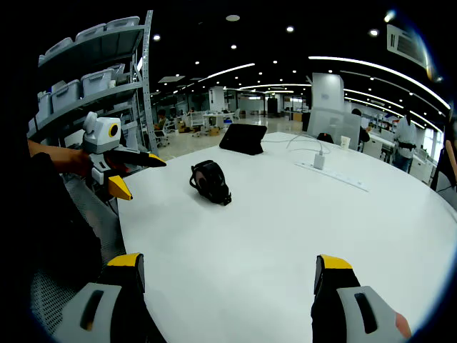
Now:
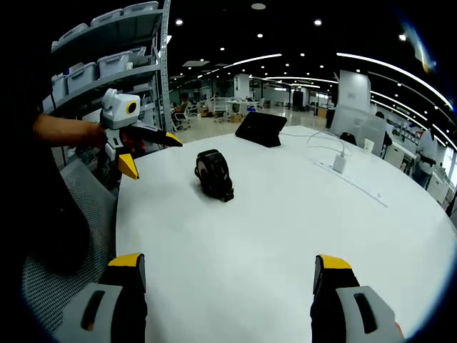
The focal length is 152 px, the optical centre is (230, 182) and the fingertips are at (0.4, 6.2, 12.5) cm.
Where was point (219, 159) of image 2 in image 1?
[216, 168]
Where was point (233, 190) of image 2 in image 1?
[231, 194]
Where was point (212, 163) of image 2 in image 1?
[210, 172]
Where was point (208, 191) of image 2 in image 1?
[207, 197]
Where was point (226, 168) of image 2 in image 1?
[222, 175]
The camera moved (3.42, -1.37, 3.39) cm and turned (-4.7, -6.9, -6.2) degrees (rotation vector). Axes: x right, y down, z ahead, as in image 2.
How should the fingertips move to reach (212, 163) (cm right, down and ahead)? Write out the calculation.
Same point in image 1: (210, 172)
Lens distortion: small
Corrected for the turn = (210, 172) rotated by (4.7, 6.9, 6.2) degrees = (230, 158)
Disparity in x = 230 - 212 = 18 px
Pixels from centre = 230 - 230 = 0 px
Depth = (focal length * move right - pixels from centre * move ahead) / disparity = (152 * 3.42 - 0 * 3.39) / 18 = (519.84 - 0) / 18 = 519.84 / 18 = 28.9 cm
Right of the camera = (x - centre x) * depth / focal length = (212 - 230) * 28.9 / 152 = -3.4 cm
Down from the camera = (y - centre y) * depth / focal length = (163 - 182) * 28.9 / 152 = -3.6 cm
From the fingertips = (right, down, depth) - fingertips = (-3.4, -3.6, 28.9) - (0.4, 6.2, 12.5) = (-3.8, -9.8, 16.4) cm
Is that point where the fingertips would close? no
